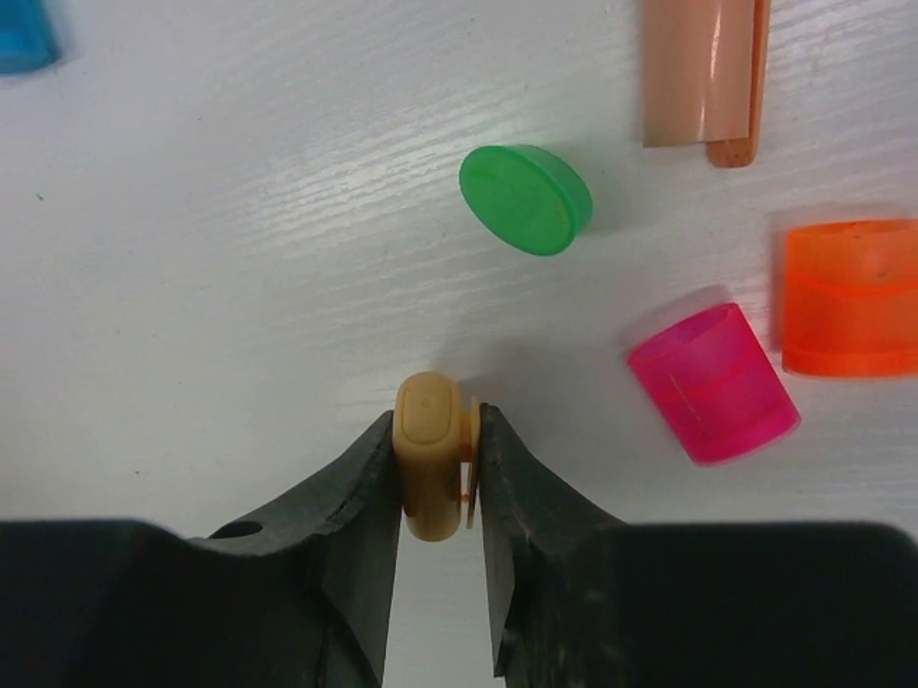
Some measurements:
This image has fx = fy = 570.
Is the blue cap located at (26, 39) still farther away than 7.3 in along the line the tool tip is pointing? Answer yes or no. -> no
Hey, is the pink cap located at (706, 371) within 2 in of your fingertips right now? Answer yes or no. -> no
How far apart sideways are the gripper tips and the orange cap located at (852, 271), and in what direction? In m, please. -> Around 0.082 m right.
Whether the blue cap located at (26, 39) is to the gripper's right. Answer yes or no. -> no
